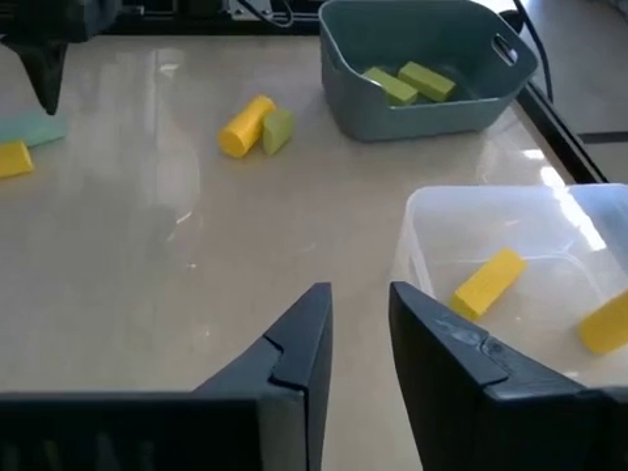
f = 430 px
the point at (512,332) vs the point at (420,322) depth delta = 23.3 centimetres
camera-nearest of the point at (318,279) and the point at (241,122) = The point at (318,279)
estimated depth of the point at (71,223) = 33.6 centimetres
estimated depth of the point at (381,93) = 36.1 centimetres
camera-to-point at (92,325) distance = 29.0 centimetres
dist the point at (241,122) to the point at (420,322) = 33.6 centimetres
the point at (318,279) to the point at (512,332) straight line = 15.1 centimetres
